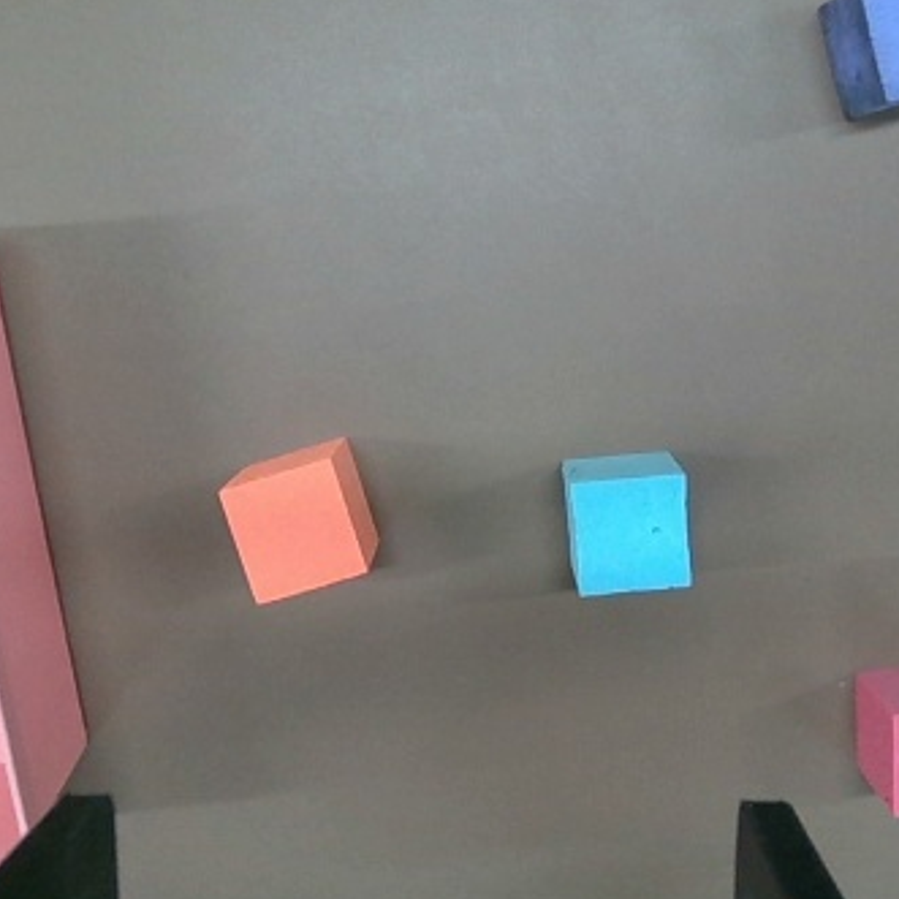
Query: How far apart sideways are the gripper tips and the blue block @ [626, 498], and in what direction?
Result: Maybe 7 cm right.
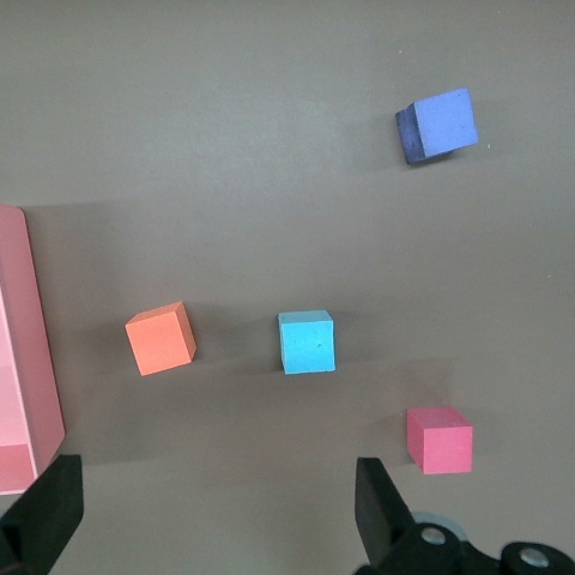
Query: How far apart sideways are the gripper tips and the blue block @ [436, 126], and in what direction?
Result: Maybe 20 cm right.
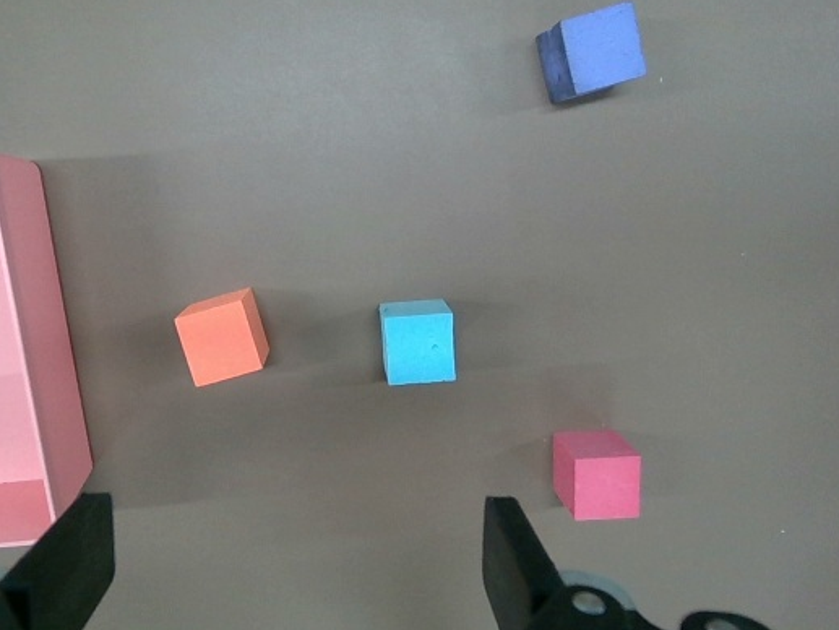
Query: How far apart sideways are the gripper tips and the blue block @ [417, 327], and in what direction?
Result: Maybe 7 cm right.
